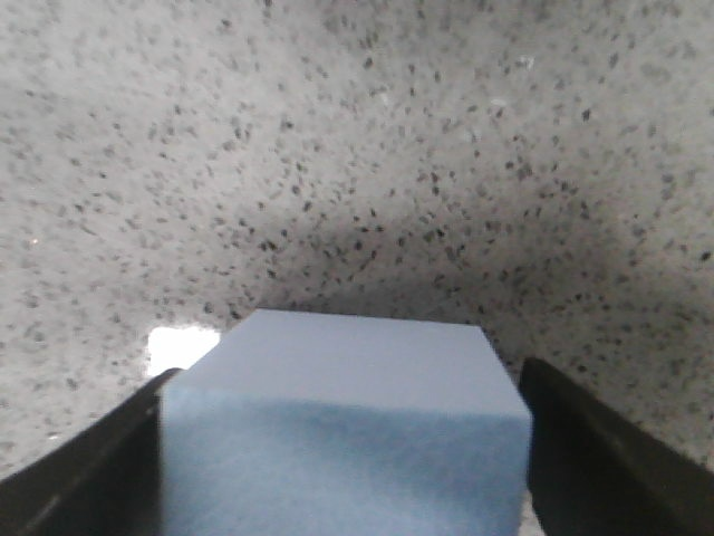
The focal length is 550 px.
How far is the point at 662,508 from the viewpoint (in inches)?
2.63

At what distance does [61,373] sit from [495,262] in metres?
0.12

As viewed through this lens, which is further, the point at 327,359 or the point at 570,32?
the point at 570,32

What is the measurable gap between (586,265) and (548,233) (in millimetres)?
12

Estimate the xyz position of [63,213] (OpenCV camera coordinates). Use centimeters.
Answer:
(-7.8, -1.1, 15.0)

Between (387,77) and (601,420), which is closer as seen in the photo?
(601,420)

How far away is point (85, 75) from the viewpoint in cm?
14.5

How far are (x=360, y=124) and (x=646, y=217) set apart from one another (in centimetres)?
7.5

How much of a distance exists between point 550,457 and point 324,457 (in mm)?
43

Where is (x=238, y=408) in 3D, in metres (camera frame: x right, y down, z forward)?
(-0.018, 0.024, 0.087)

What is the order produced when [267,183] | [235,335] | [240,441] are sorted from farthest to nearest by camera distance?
[267,183] > [235,335] > [240,441]

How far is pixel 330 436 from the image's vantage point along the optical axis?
0.282 ft

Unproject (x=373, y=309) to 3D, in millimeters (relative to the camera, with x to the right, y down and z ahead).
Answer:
(5, 15, 146)

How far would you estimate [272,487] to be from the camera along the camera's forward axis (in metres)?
0.09

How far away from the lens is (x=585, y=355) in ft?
0.47

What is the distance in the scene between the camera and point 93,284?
5.95 inches

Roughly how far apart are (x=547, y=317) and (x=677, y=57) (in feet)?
0.23

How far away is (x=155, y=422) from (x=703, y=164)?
0.447ft

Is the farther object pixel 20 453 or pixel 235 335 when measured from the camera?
pixel 20 453

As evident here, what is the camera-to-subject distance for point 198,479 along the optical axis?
88 mm

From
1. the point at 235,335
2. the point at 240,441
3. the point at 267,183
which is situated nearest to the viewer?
the point at 240,441

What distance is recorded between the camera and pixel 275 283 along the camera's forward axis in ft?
0.48

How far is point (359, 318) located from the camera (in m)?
0.14
